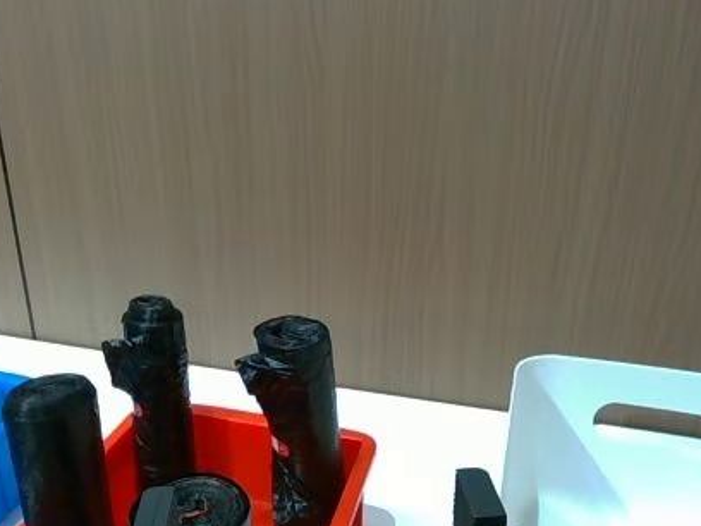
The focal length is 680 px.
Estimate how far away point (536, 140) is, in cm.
52.4
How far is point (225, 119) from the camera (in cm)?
59.8
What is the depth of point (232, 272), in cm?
65.1
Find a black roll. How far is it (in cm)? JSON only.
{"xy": [50, 415], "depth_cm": 32.0}
